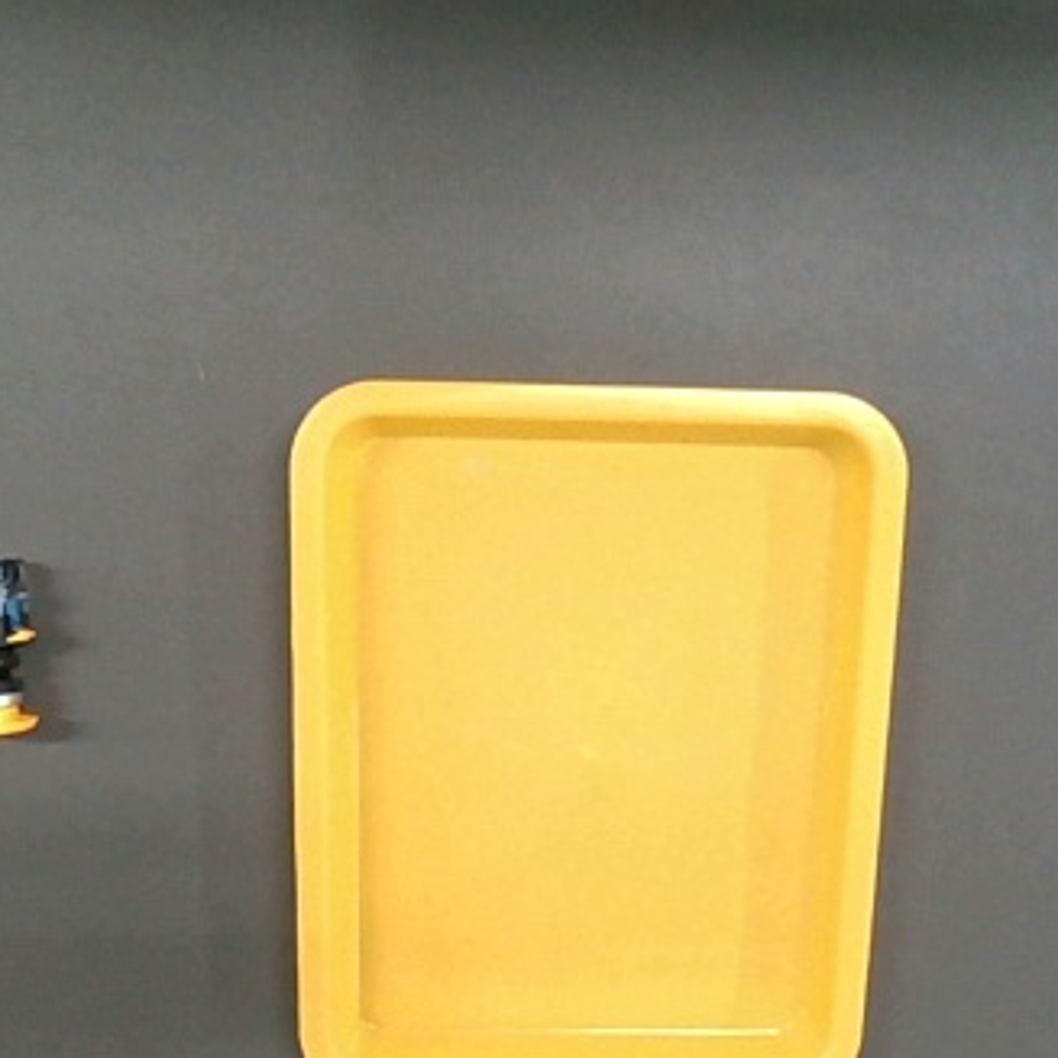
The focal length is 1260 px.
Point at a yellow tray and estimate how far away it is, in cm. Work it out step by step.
Location: (600, 613)
Opposite edges: (297, 740), (886, 751)
Size in the image = √((886 − 297)² + (751 − 740)²) = 589 px
Physical size ≈ 26.5 cm
Distance from the camera = focal length × physical size ÷ size in the image = 1260 × 26.5 ÷ 589 = 56.7 cm
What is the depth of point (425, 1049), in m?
0.609
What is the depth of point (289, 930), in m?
0.606
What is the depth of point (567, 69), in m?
0.531
